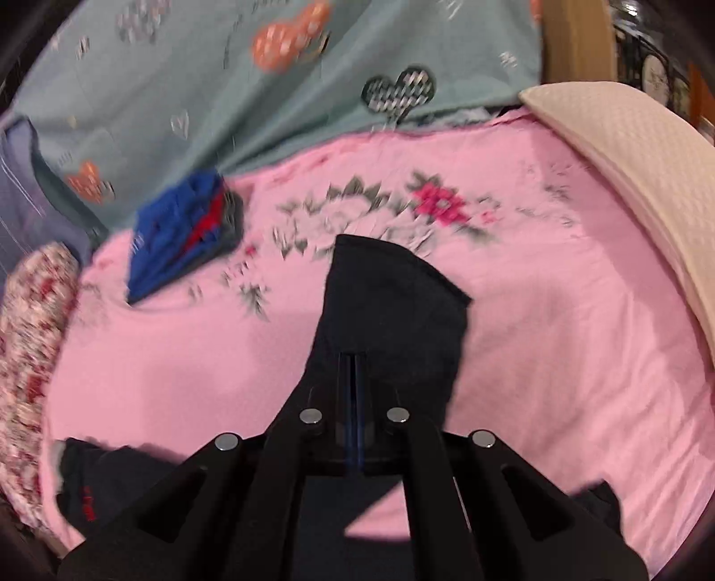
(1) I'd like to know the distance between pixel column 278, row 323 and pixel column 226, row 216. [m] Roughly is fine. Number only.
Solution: 0.21
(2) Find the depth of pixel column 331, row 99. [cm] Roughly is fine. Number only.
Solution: 42
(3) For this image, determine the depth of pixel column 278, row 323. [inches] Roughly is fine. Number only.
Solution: 10
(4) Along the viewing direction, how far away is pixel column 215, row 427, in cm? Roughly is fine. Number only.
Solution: 21
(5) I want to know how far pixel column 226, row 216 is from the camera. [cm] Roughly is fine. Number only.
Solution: 36
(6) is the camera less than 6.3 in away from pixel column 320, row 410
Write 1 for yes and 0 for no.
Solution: 1
